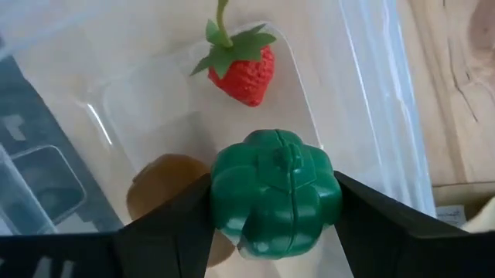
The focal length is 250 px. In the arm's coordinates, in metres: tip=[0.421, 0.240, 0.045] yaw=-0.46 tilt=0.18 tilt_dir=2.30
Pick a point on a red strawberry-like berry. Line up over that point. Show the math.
Red strawberry-like berry: at (244, 82)
Going straight down, the gripper lands at: (276, 181)
Gap right in the picture ≈ -0.017 m
Gap up in the picture ≈ 0.042 m
Picture right, in the arm's axes = (cos(yaw), sin(yaw)) = (cos(-0.46), sin(-0.46)) = (0.896, -0.444)
Picture up, in the arm's axes = (-sin(yaw), cos(yaw)) = (0.444, 0.896)
Move = gap right * picture right + gap up * picture up = -0.017 * (0.896, -0.444) + 0.042 * (0.444, 0.896) = (0.003, 0.045) m
New position = tip + move = (0.421, 0.240) + (0.003, 0.045) = (0.424, 0.285) m
Distance to move = sqrt(0.003^2 + 0.045^2) = 0.045 m
Lined up before moving (within 0.02 m)? 0.045 >= 0.02, so no
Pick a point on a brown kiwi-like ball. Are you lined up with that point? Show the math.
Brown kiwi-like ball: at (168, 174)
Going straight down, the gripper lands at: (276, 181)
Gap right in the picture ≈ -0.054 m
Gap up in the picture ≈ -0.003 m
Picture right, in the arm's axes = (cos(yaw), sin(yaw)) = (cos(-0.46), sin(-0.46)) = (0.896, -0.444)
Picture up, in the arm's axes = (-sin(yaw), cos(yaw)) = (0.444, 0.896)
Move = gap right * picture right + gap up * picture up = -0.054 * (0.896, -0.444) + (-0.003) * (0.444, 0.896) = (-0.050, 0.021) m
New position = tip + move = (0.421, 0.240) + (-0.050, 0.021) = (0.371, 0.261) m
Distance to move = sqrt((-0.050)^2 + 0.021^2) = 0.054 m
Lined up (within 0.02 m)? 0.054 >= 0.02, so no
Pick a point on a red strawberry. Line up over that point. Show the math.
Red strawberry: at (240, 60)
Going straight down, the gripper lands at: (276, 181)
Gap right in the picture ≈ -0.019 m
Gap up in the picture ≈ 0.051 m
Picture right, in the arm's axes = (cos(yaw), sin(yaw)) = (cos(-0.46), sin(-0.46)) = (0.896, -0.444)
Picture up, in the arm's axes = (-sin(yaw), cos(yaw)) = (0.444, 0.896)
Move = gap right * picture right + gap up * picture up = -0.019 * (0.896, -0.444) + 0.051 * (0.444, 0.896) = (0.006, 0.054) m
New position = tip + move = (0.421, 0.240) + (0.006, 0.054) = (0.427, 0.294) m
Distance to move = sqrt(0.006^2 + 0.054^2) = 0.054 m
Lined up before moving (within 0.02 m)? 0.054 >= 0.02, so no
